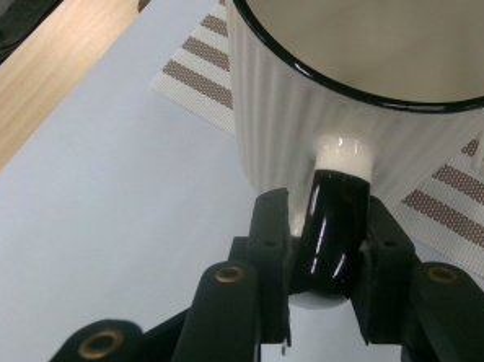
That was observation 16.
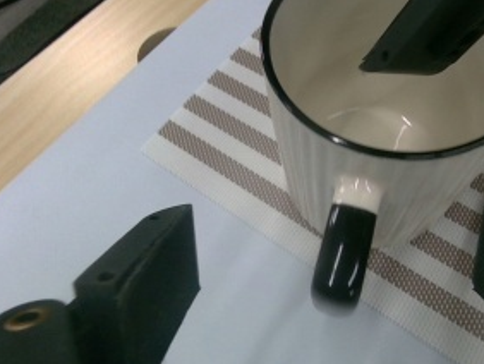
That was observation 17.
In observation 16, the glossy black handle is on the right.
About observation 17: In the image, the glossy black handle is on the right.
